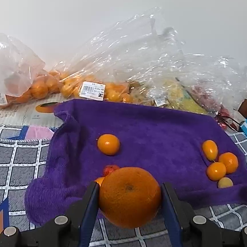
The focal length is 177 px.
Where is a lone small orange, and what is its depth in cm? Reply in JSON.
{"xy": [108, 144], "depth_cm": 25.8}
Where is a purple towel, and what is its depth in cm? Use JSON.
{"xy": [149, 126], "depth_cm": 35.6}
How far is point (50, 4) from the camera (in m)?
0.283
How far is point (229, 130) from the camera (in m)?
0.430
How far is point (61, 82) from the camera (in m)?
0.368
